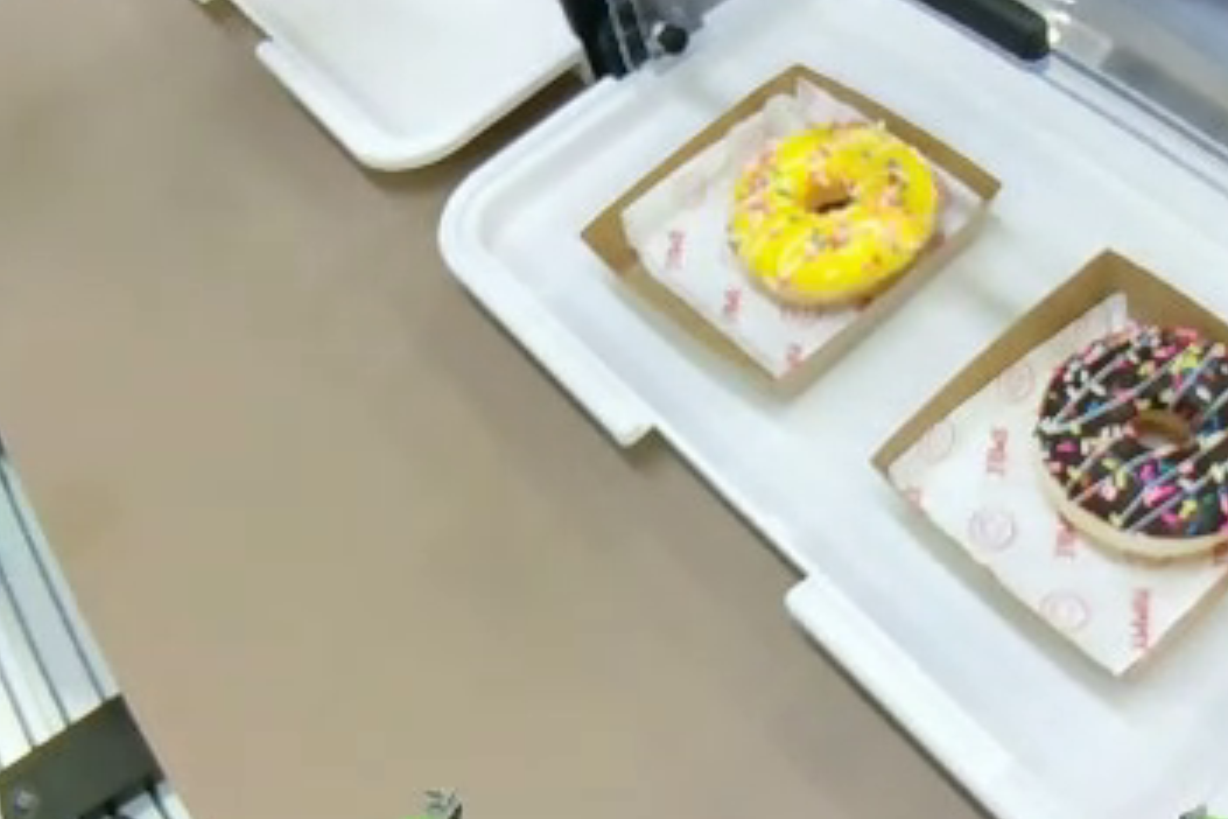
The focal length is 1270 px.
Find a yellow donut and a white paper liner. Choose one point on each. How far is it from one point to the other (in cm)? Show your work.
Yellow donut: at (837, 208), depth: about 54.7 cm
White paper liner: at (970, 477), depth: about 49.7 cm
Gap in the image plane: about 12.8 cm
Depth gap = 54.7 - 49.7 = 5.0 cm
Straight-line distance = sqrt(gap in the image plane^2 + depth gap^2) = sqrt(12.8^2 + 5.0^2) = 13.7 cm
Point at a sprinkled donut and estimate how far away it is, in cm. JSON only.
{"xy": [1156, 425], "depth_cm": 45.8}
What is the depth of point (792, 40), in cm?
63.3
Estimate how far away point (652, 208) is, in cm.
57.6
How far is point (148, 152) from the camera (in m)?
0.710
